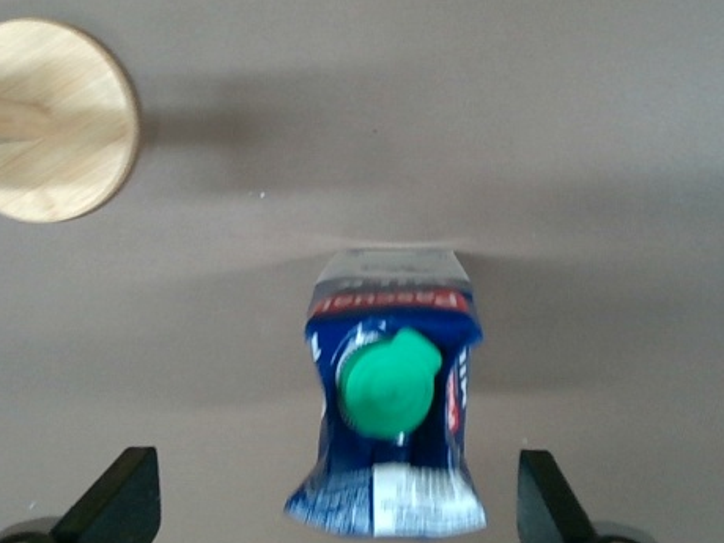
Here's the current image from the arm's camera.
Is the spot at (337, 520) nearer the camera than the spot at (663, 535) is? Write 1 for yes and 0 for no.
1
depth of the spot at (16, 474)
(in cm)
43.3 cm.
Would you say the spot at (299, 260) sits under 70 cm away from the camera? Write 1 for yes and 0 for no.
1
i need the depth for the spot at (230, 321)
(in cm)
40.6 cm.
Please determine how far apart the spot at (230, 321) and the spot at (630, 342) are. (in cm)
26.3 cm.
